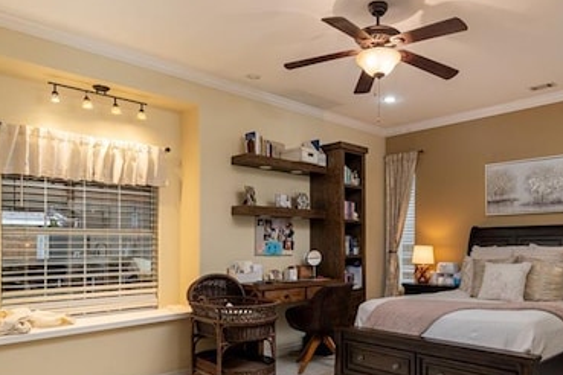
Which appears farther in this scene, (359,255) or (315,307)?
(359,255)

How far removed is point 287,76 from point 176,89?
106 cm

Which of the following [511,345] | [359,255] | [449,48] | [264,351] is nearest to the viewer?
[511,345]

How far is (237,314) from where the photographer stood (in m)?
3.78

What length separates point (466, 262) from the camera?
458 centimetres

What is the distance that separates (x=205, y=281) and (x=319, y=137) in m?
2.33

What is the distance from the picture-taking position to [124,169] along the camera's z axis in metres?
4.44

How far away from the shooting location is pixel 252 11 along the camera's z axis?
3384mm

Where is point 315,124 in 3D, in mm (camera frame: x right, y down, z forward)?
(453, -773, 5648)

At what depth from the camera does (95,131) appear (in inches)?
175

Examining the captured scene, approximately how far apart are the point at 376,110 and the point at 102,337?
387 cm

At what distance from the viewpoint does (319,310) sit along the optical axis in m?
4.23

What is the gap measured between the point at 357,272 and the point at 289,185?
1.37m

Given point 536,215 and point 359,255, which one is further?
point 359,255

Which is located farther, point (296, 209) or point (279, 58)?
point (296, 209)

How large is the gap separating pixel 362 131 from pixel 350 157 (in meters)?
0.81

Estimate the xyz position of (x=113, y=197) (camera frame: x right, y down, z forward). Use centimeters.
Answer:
(-151, 12, 450)

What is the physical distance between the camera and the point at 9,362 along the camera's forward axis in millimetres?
3561

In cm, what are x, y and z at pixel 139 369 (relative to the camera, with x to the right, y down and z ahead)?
(-124, 164, 410)

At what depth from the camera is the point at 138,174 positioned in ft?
14.8

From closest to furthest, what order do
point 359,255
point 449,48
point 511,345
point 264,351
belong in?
point 511,345, point 449,48, point 264,351, point 359,255

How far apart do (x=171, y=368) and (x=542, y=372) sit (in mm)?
3248

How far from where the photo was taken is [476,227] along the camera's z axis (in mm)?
5019
